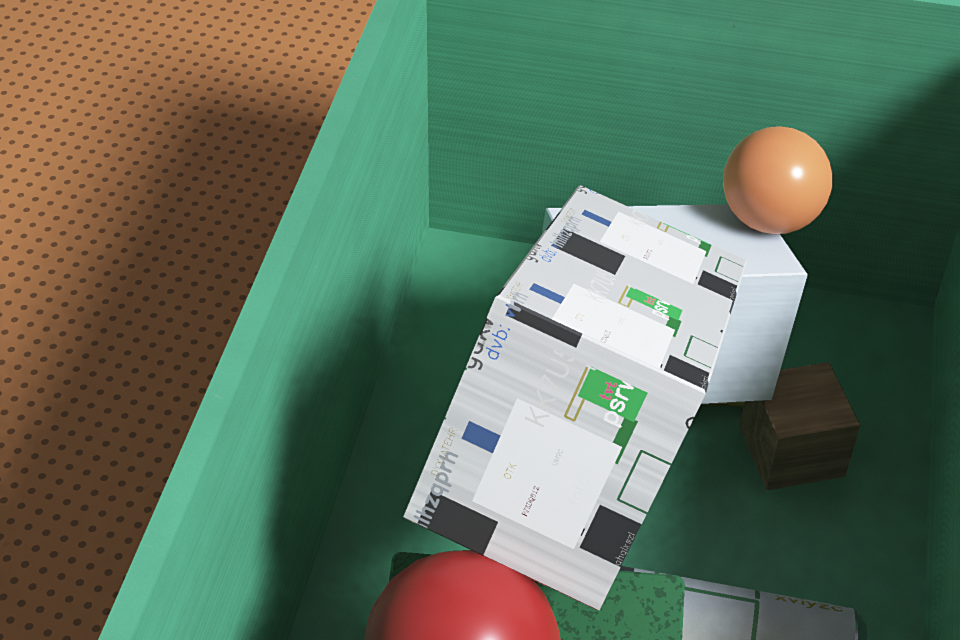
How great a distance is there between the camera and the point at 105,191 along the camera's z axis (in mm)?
817

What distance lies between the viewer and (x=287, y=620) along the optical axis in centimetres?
63.0

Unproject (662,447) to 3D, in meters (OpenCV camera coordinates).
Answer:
(0.053, 0.037, 0.475)

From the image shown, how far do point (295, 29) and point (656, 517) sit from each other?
0.380 m

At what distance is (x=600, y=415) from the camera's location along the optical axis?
0.477 meters

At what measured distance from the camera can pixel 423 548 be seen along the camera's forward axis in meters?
0.667

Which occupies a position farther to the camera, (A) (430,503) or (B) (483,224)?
(B) (483,224)

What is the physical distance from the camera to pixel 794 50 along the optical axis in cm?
67.9

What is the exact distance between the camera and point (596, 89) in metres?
0.715

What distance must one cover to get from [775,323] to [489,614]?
0.220 metres

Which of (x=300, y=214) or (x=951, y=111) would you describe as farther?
(x=951, y=111)

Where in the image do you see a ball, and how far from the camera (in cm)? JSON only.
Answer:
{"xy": [777, 180], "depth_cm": 63.0}

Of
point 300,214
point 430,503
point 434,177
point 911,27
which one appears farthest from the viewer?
point 434,177

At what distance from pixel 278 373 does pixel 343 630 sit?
5.33 inches

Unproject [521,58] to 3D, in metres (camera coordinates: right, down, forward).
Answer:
(0.018, -0.114, 0.712)

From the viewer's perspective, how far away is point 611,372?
0.472 meters

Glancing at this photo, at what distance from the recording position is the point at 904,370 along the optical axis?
738 mm

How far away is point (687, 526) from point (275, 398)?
0.206 metres
